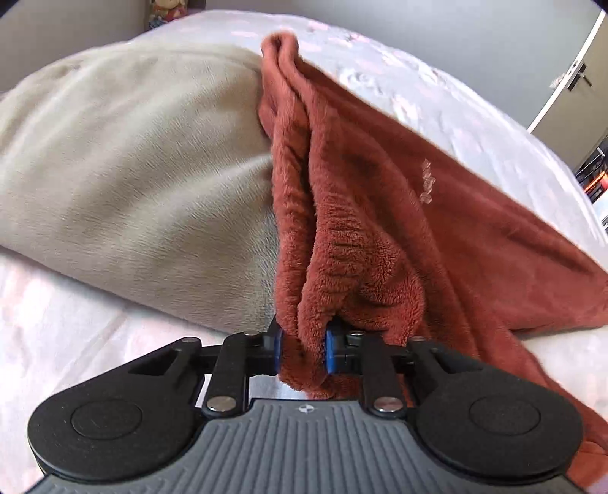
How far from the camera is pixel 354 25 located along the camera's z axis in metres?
1.202

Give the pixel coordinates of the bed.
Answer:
(57,323)

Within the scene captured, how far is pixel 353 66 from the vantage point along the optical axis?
51.4cm

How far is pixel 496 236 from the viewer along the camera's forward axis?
29.8cm

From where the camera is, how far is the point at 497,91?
1265mm

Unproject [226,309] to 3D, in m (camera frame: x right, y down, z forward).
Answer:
(-0.049, 0.033, 0.171)

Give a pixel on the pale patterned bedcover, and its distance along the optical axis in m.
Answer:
(437, 87), 0.630 m

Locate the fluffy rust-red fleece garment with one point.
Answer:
(380,213)

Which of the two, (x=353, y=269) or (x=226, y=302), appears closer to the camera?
(x=353, y=269)

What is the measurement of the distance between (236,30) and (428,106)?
484mm

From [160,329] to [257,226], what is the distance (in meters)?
0.098

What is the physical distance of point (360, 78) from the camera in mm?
480

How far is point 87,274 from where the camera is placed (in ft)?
0.495

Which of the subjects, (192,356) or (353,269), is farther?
(353,269)

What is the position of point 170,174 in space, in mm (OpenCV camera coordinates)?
(-89, -54, 169)

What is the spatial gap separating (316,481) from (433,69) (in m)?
1.087

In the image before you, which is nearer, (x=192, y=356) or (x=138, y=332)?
(x=192, y=356)

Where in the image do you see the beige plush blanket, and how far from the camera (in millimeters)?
[133, 171], 159 millimeters

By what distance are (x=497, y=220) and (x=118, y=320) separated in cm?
40.9

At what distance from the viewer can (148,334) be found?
0.171 m

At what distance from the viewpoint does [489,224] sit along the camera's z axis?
29.9cm
